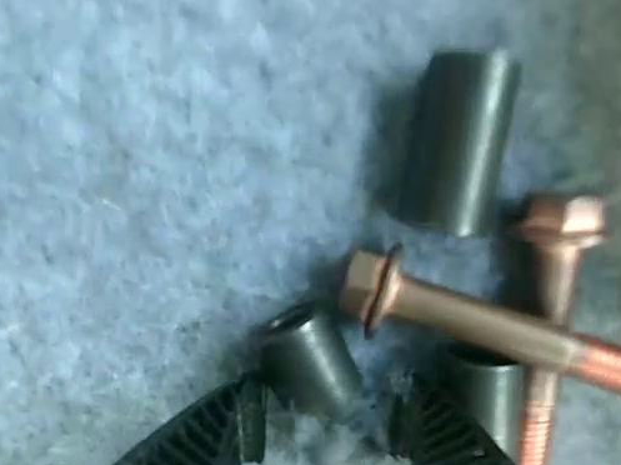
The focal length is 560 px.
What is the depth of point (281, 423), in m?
0.125
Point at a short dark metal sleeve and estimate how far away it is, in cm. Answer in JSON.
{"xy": [467, 86], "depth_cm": 10.2}
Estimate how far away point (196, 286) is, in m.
0.119
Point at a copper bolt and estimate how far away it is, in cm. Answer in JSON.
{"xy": [376, 291], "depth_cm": 11.0}
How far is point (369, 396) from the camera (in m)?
0.125
